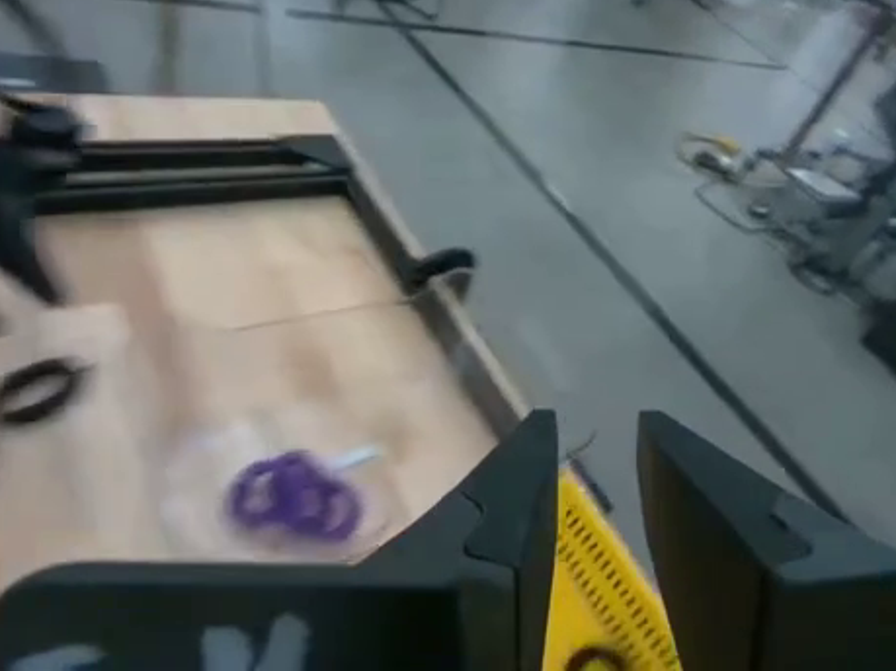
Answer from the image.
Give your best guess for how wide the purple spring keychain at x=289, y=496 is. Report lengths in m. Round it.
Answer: It's about 0.05 m across.
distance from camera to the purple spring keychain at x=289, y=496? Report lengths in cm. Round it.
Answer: The depth is 40 cm.
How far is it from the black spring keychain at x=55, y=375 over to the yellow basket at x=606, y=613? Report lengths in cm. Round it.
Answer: It comes to 40 cm.
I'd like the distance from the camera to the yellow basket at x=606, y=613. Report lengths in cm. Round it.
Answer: Maybe 42 cm.
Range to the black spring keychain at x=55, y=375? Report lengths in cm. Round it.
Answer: I'd say 41 cm.
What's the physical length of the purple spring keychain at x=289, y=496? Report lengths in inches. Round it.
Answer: 3 in end to end.
